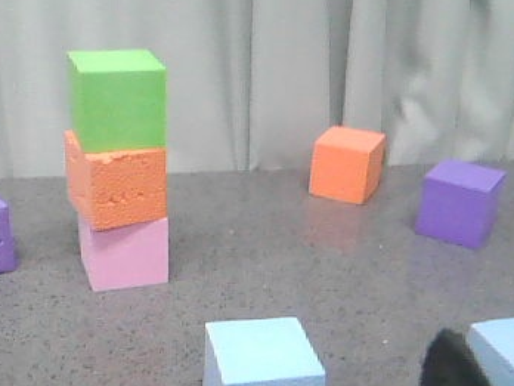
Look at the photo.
1. If a horizontal line swept down the image from its top edge, which would it touch first, the green cube at <115, 86> or the pink cube at <123, 258>?
the green cube
2. Scanning this photo from top to bottom, which of the pink cube at <123, 258> or the green cube at <115, 86> do you reach last?
the pink cube
3. If the orange cube at <349, 154> stays put and the pink cube at <123, 258> is nudged sideways toward it, is the pink cube at <123, 258> nudged left or right?
right
4. To set a cup at the far left of the pair in the image, next to which object should it go, the orange cube at <349, 154> or the green cube at <115, 86>?
the green cube
5. Moving at the same steady speed straight from the camera, which could the gripper reach last, the orange cube at <349, 154> or the green cube at <115, 86>?
the orange cube
6. Is the green cube at <115, 86> closest to the right or left edge of the photo?
left
